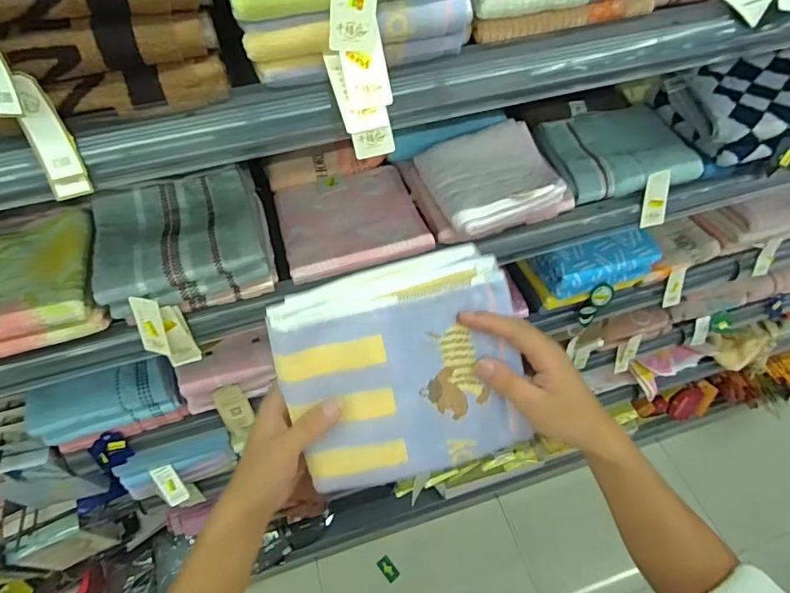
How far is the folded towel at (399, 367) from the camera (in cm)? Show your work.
Opposite edges: (276, 377), (513, 313)
Real size: about 19.7 cm
Apparent size = sqrt((513 - 276)^2 + (377 - 313)^2) = 245 px
Focal length: about 480 px
Depth = focal length * real size / apparent size = 480 * 19.7 / 245 = 38.6 cm
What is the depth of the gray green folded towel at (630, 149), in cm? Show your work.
Opposite edges: (534, 130), (704, 171)
Real size: about 25.1 cm
Apparent size = sqrt((704 - 534)^2 + (171 - 130)^2) = 175 px
Depth = focal length * real size / apparent size = 480 * 25.1 / 175 = 68.8 cm
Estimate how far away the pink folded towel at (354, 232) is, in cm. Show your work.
Opposite edges: (282, 239), (416, 209)
Real size: about 18.4 cm
Apparent size = sqrt((416 - 282)^2 + (239 - 209)^2) = 137 px
Depth = focal length * real size / apparent size = 480 * 18.4 / 137 = 64.5 cm
